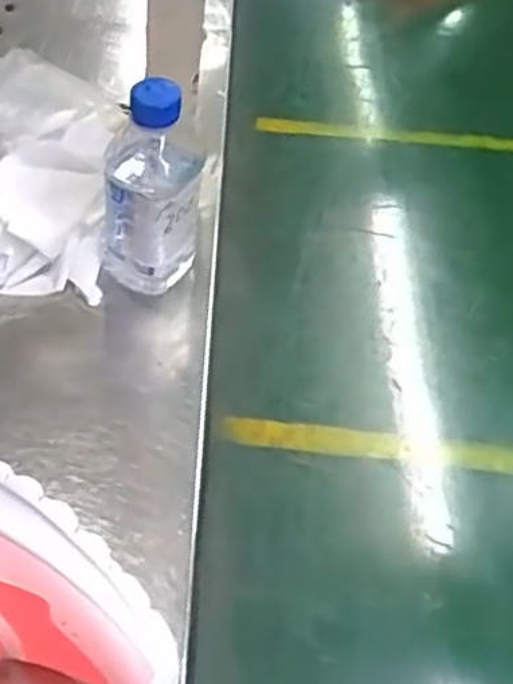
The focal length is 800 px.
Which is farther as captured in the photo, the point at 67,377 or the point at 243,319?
the point at 243,319

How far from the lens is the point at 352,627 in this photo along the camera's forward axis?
48.4cm

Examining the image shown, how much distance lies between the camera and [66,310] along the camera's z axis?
56.7 centimetres

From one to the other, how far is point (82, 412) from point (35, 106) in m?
0.252

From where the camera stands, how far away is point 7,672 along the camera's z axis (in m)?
0.425

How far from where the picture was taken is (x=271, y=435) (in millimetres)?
557

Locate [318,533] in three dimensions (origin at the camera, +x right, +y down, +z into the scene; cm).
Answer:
(3.5, 11.5, 51.8)

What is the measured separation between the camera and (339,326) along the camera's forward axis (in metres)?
0.622

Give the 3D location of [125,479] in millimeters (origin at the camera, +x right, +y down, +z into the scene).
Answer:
(-81, 82, 490)

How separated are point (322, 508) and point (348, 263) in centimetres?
22.2

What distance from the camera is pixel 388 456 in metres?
0.560

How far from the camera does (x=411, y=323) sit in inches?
25.13

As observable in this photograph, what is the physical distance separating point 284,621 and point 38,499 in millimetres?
178

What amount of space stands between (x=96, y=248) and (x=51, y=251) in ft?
0.114

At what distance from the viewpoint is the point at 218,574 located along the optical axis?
493 millimetres

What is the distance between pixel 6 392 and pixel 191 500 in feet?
0.463

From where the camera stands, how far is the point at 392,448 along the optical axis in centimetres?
56.3

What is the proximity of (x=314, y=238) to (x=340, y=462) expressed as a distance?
8.24 inches

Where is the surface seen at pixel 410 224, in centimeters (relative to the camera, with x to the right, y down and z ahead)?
(12.6, -10.2, 70.0)
